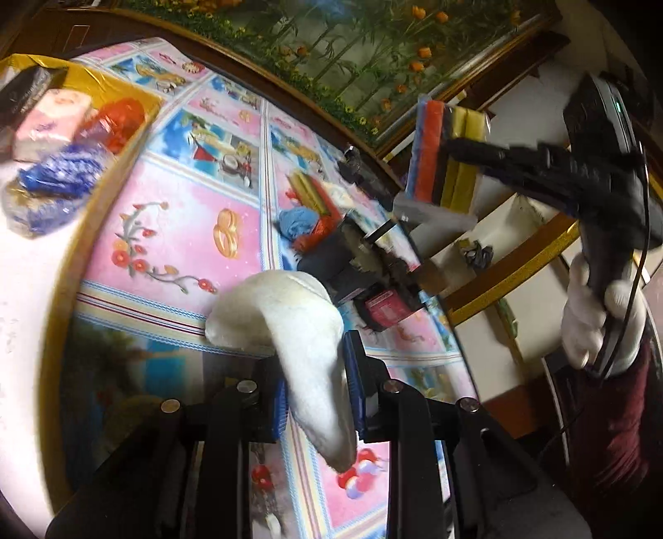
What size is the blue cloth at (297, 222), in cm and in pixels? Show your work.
Real span ≈ 3.9 cm
Opposite edges: (279, 228), (318, 217)
Apparent span = sqrt((318 - 279)^2 + (228 - 217)^2) = 41 px
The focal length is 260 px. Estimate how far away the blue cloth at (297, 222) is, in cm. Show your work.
Depth = focal length * real span / apparent span = 260 * 3.9 / 41 = 24.7 cm
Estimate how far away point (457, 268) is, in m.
1.341
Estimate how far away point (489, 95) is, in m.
1.120
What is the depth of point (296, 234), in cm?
23.9
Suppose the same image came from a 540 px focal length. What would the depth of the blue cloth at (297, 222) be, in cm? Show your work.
Depth = focal length * real span / apparent span = 540 * 3.9 / 41 = 51.4 cm
